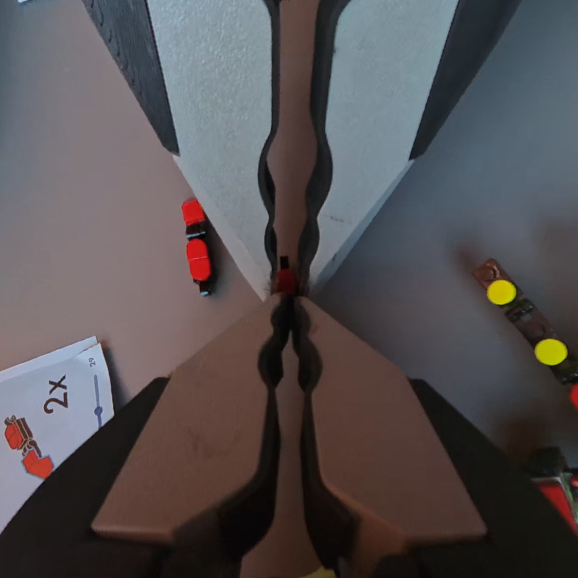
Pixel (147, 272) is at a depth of 176 mm.
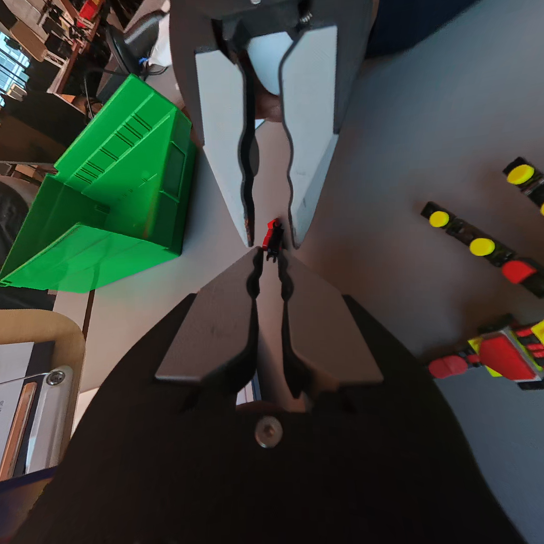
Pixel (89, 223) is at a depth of 438 mm.
